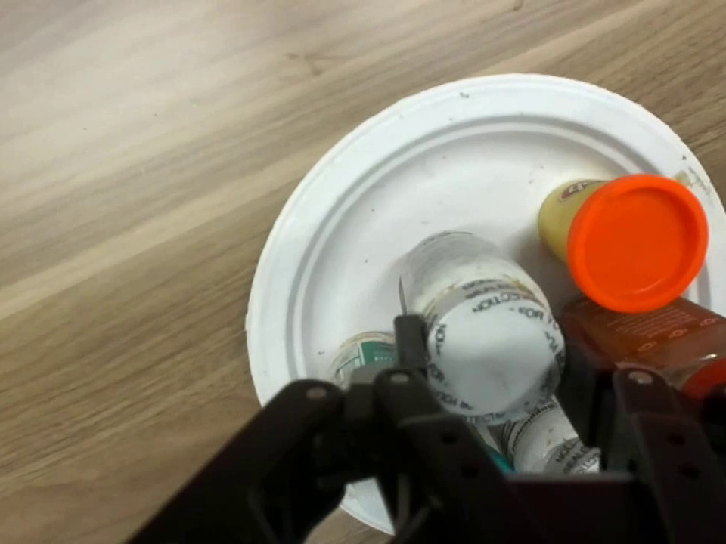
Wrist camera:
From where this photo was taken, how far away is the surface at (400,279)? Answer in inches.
Depth: 9.8 in.

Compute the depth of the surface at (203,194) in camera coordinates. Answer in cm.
About 24.2 cm from the camera.

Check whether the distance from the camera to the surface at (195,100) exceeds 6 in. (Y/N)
Y.

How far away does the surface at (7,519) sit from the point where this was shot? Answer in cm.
Depth: 27.3 cm.

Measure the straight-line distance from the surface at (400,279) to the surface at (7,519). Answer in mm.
Straight line: 221 mm.

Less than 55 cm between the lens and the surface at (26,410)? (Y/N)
Y.

